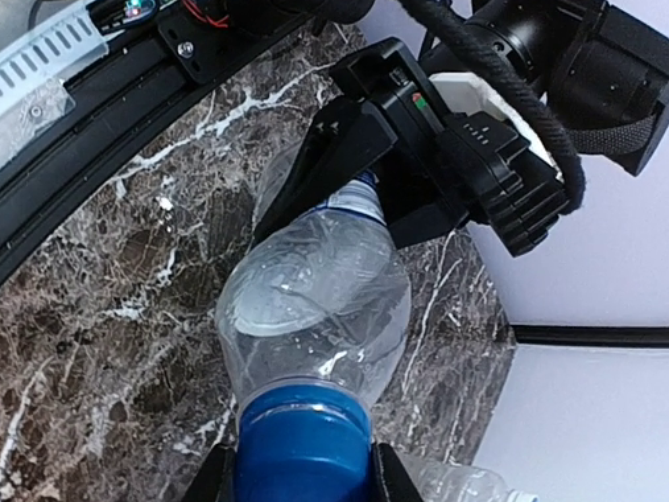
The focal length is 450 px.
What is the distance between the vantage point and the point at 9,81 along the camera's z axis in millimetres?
244

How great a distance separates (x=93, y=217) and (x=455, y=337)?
52.8 cm

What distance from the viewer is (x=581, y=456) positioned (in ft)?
2.074

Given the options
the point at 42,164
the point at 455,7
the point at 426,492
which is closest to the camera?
the point at 42,164

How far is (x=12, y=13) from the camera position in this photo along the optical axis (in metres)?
0.239

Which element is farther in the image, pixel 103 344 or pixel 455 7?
pixel 455 7

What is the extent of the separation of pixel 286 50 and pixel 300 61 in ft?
0.064

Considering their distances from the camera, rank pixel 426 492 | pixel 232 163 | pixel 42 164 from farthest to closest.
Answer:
pixel 426 492 → pixel 232 163 → pixel 42 164

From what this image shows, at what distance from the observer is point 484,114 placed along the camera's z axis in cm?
14.1

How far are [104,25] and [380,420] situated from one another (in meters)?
0.507

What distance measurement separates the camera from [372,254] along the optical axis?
0.145 meters

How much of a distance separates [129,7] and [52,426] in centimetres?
33.5

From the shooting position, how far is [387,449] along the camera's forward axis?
0.090 meters

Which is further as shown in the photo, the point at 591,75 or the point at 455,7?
the point at 455,7

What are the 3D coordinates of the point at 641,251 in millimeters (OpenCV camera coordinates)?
(483, 5, 598)

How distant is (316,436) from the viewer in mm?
86

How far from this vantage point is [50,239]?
0.272 meters

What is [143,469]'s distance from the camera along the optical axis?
0.312 meters

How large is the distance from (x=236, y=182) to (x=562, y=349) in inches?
28.82

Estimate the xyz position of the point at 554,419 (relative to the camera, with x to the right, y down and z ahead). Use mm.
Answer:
(399, 302, 713)

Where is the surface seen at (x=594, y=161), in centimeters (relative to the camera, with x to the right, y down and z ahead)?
(35.7, -11.7, 54.2)

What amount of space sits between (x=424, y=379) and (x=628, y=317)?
442 mm
